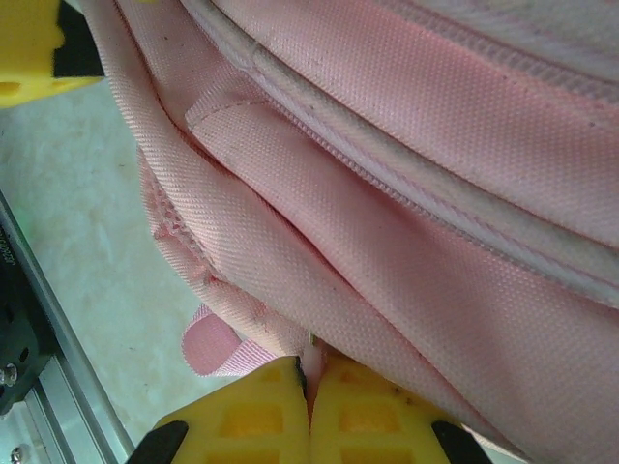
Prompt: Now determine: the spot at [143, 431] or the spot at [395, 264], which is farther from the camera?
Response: the spot at [143, 431]

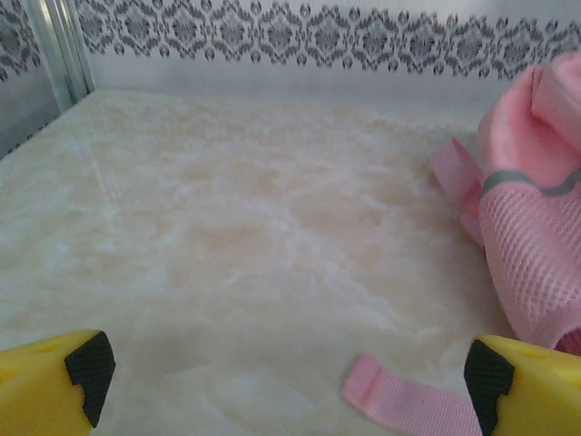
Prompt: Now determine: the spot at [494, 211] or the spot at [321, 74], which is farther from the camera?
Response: the spot at [321, 74]

